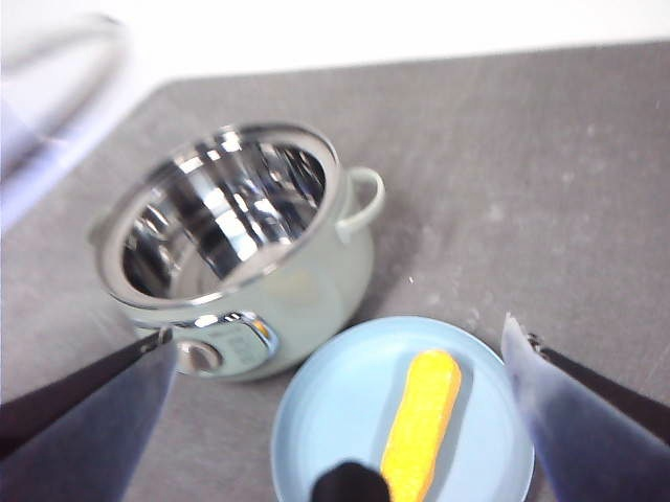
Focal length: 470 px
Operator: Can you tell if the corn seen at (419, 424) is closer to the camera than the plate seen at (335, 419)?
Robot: Yes
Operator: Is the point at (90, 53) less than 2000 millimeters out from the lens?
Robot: Yes
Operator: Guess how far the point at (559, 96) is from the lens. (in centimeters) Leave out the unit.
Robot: 60.8
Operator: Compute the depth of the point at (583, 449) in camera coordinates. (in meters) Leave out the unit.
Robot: 0.098
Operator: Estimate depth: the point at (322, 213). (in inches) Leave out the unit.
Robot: 14.9
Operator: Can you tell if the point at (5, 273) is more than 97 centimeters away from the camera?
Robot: No
